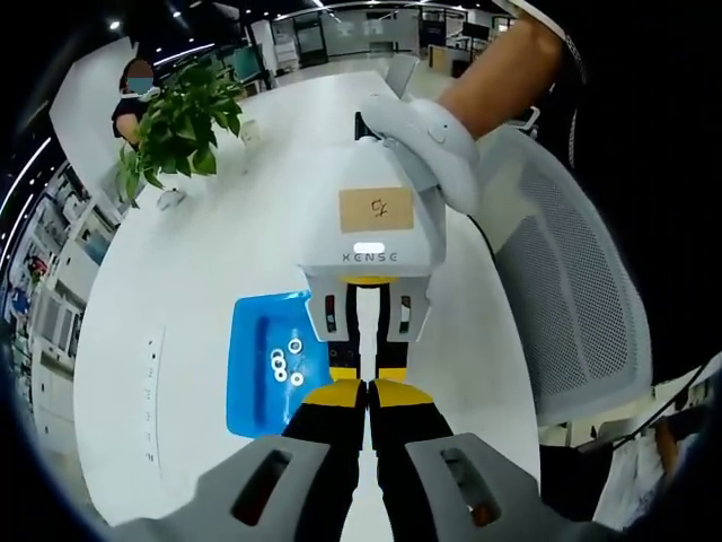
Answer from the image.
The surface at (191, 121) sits 29.8 centimeters from the camera.
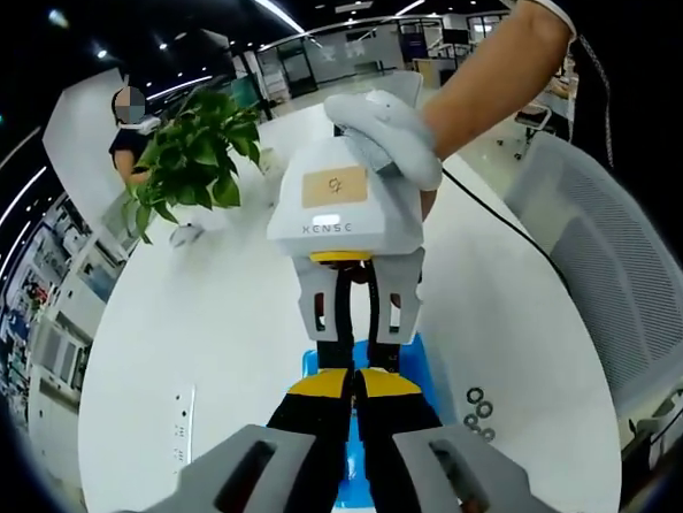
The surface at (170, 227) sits 71.1 centimeters from the camera.
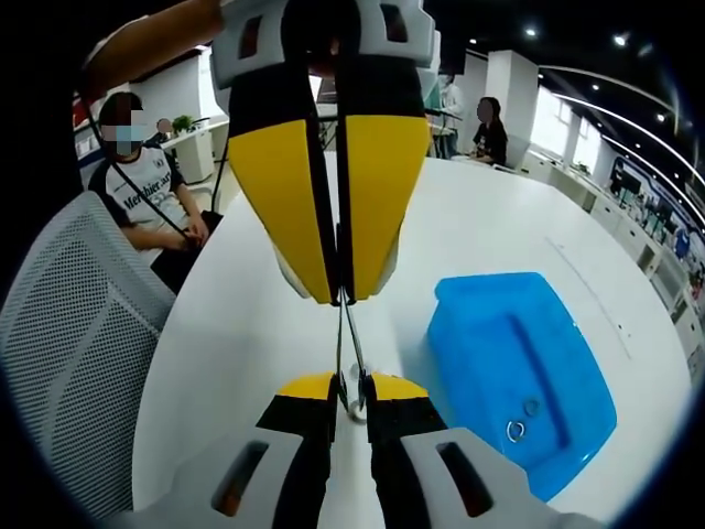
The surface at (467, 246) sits 28.7 centimeters from the camera.
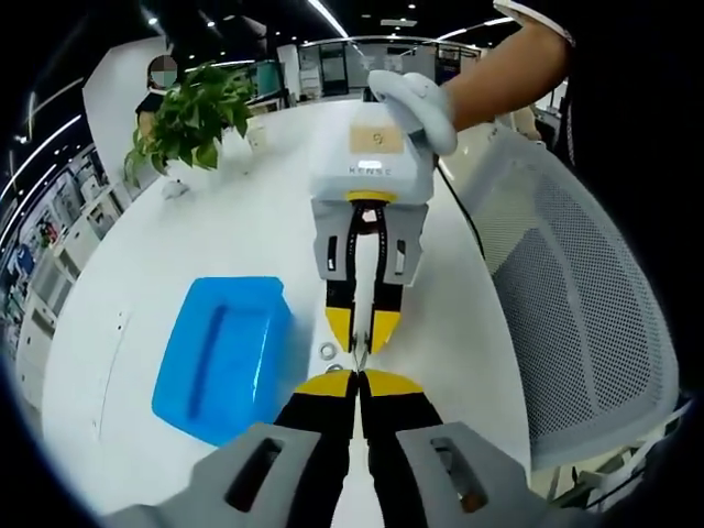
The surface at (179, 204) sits 49.4 centimeters from the camera.
